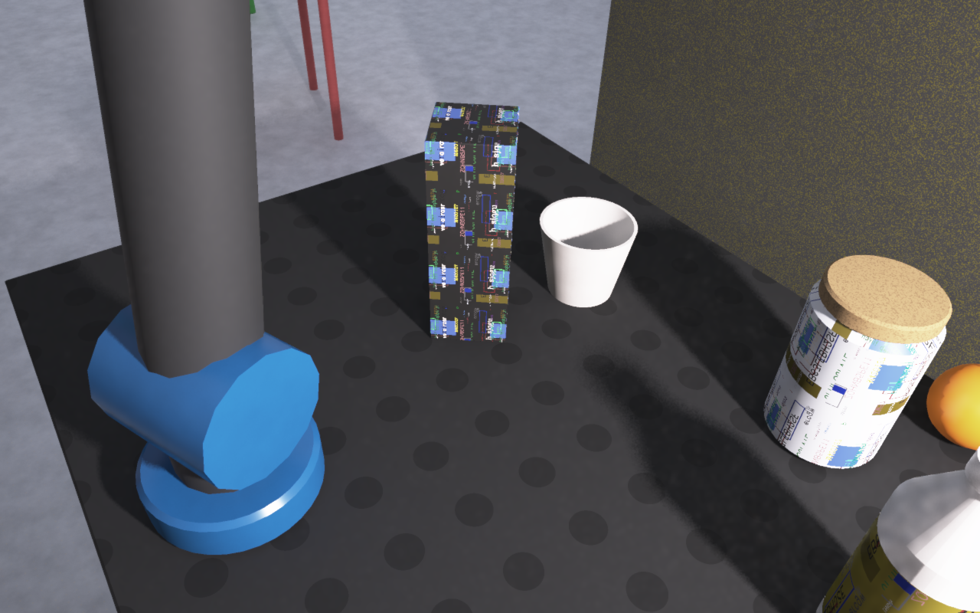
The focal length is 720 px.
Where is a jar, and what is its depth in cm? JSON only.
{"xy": [855, 358], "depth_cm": 47.9}
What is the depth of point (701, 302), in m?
0.70
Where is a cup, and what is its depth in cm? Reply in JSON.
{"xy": [589, 231], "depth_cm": 71.1}
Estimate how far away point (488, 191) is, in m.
0.55
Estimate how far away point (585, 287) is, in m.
0.67
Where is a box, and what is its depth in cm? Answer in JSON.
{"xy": [470, 217], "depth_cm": 56.2}
